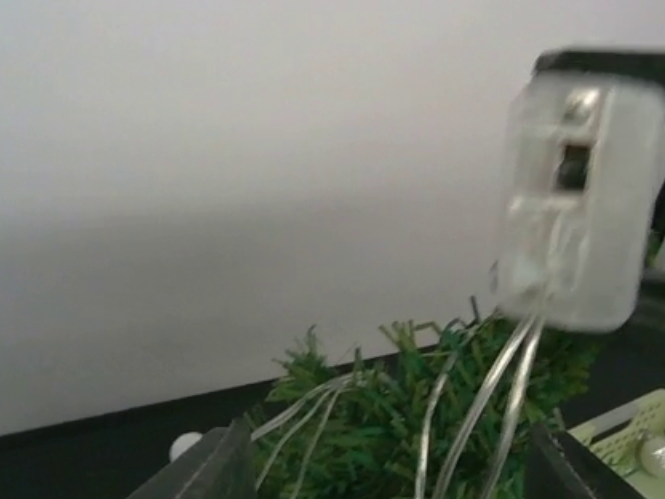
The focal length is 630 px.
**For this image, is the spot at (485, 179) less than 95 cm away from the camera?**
yes

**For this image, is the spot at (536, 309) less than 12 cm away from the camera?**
yes

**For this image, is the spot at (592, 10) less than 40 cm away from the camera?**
no

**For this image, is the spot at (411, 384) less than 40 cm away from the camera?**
yes

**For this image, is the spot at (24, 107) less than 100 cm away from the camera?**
yes

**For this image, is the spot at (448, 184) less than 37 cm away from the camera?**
no

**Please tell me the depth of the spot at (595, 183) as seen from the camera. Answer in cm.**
7.6

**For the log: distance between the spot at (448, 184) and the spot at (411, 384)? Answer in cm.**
52.9

